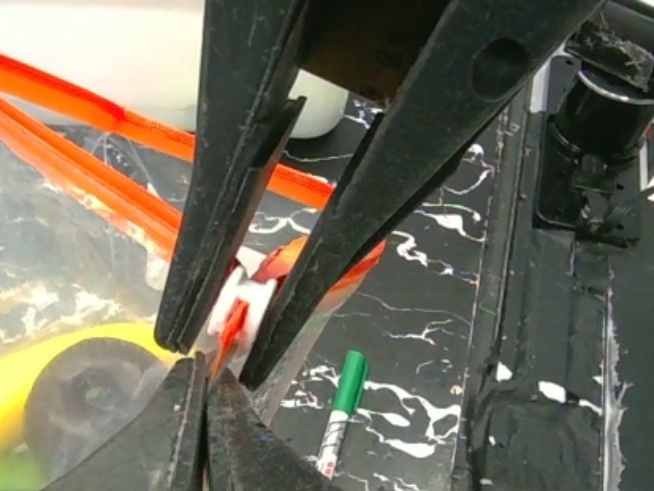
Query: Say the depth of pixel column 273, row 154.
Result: 12.9 centimetres.
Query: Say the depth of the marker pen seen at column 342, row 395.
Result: 39.9 centimetres.
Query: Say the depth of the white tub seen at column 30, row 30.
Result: 43.9 centimetres.
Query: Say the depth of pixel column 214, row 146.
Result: 12.4 centimetres.
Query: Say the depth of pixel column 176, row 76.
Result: 47.5 centimetres.
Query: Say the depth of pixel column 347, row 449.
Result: 38.4 centimetres.
